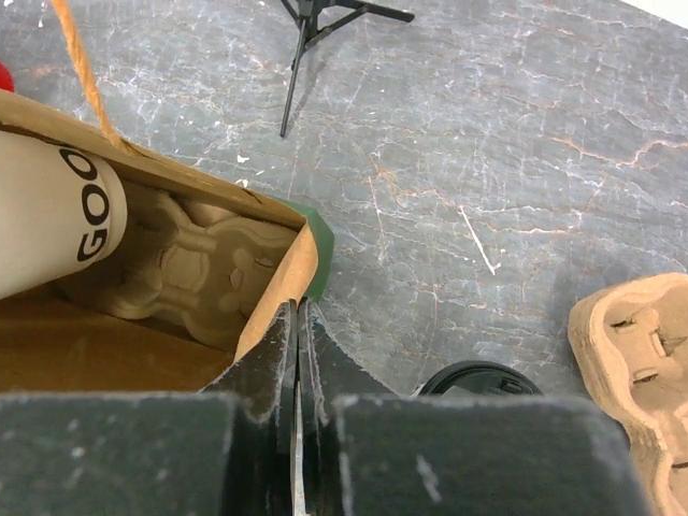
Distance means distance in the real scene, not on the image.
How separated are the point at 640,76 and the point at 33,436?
23.23 inches

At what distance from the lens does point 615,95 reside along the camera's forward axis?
1.580 ft

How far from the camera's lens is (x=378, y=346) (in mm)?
406

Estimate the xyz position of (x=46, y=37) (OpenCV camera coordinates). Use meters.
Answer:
(-0.309, -0.230, 0.456)

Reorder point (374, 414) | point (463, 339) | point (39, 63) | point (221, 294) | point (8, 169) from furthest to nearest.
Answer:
point (39, 63), point (463, 339), point (221, 294), point (8, 169), point (374, 414)

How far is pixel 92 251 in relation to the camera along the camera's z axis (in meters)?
0.21

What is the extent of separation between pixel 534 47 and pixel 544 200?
165mm

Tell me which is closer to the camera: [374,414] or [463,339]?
[374,414]

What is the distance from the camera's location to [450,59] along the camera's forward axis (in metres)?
0.48

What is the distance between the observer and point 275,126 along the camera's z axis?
449mm

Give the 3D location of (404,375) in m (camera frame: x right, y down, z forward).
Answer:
(0.051, 0.100, 0.401)

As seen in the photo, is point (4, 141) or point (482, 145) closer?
point (4, 141)

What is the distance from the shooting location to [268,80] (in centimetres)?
46.0

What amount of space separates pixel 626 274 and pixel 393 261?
8.22 inches

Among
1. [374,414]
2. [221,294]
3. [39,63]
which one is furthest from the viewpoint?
[39,63]

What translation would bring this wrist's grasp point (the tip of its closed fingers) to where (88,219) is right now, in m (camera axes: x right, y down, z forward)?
(-0.102, -0.035, 0.053)

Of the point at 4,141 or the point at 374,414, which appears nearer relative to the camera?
the point at 374,414

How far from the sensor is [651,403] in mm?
356

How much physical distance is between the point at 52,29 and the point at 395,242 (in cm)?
41.8

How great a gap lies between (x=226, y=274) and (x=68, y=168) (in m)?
0.15

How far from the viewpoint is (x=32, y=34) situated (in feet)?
1.49

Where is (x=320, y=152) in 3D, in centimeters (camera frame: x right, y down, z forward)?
(-2.3, -10.1, 44.5)

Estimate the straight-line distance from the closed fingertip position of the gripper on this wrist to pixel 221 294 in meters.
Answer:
0.20

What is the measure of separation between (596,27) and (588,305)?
1.039 feet

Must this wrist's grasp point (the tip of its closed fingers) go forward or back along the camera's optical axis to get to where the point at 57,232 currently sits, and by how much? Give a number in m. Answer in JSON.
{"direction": "forward", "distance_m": 0.035}

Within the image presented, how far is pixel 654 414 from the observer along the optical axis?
34.6 cm

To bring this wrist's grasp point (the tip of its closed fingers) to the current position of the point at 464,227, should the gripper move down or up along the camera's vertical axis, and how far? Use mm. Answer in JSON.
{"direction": "up", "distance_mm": 45}
